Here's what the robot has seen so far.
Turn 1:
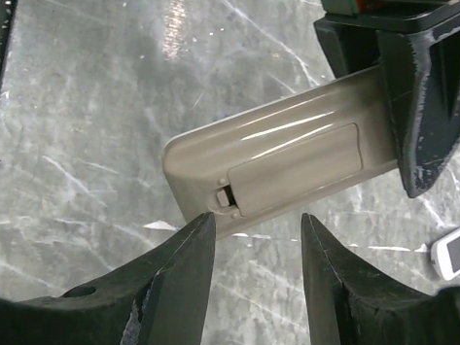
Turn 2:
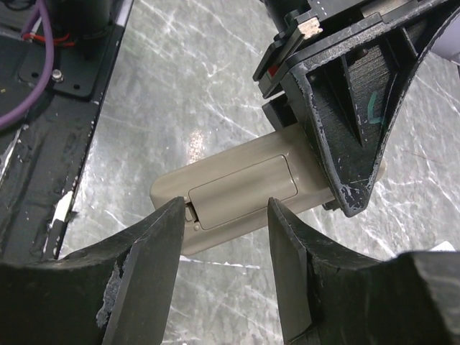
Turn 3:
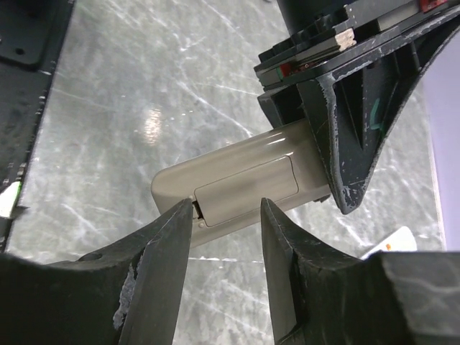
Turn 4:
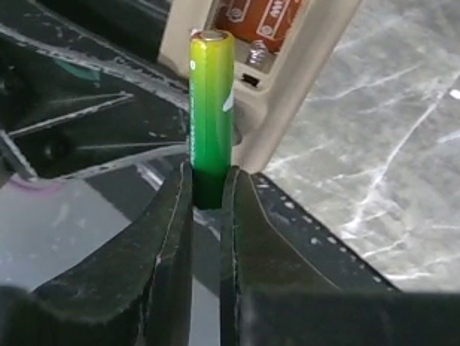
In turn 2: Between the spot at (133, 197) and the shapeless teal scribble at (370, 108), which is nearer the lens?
the shapeless teal scribble at (370, 108)
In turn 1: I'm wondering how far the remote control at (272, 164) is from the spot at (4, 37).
approx. 211 mm
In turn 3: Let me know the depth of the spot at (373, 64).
approx. 141 mm
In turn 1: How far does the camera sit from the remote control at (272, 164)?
approx. 149 mm
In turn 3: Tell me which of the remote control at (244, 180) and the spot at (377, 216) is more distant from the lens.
the spot at (377, 216)
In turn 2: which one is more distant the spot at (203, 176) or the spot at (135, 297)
the spot at (203, 176)
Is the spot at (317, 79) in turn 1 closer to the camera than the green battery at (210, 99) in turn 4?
nope
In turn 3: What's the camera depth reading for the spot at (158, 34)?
approx. 333 mm
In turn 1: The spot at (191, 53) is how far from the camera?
approx. 306 mm
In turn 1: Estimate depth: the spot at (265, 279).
approx. 335 mm
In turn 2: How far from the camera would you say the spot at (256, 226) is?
approx. 159 mm
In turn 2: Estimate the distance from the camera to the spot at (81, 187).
approx. 290 mm
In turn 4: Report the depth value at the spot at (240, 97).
approx. 178 mm
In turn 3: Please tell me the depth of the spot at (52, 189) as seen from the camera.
approx. 246 mm
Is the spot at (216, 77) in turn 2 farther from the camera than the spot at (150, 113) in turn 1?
yep
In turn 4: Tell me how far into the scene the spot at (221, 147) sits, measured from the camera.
approx. 138 mm
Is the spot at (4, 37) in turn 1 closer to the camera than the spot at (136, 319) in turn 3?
nope
